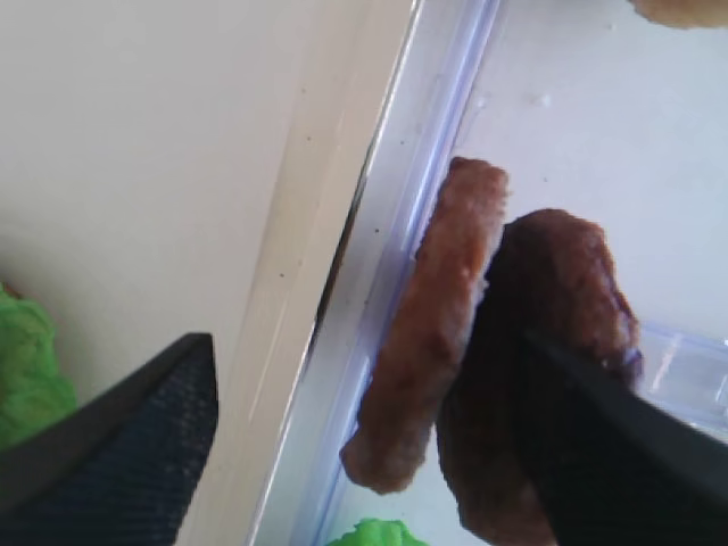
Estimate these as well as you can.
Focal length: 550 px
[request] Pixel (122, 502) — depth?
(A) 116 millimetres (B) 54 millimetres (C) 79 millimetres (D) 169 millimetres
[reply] C
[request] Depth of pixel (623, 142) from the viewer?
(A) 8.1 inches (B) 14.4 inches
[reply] A
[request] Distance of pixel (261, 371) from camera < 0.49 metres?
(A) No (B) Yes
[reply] B
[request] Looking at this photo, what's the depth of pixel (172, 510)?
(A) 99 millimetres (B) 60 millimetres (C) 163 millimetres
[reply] A
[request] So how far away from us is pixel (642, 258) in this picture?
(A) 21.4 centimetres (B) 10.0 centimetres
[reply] A
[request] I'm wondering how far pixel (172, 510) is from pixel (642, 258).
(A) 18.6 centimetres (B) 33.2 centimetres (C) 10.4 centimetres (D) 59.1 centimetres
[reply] A
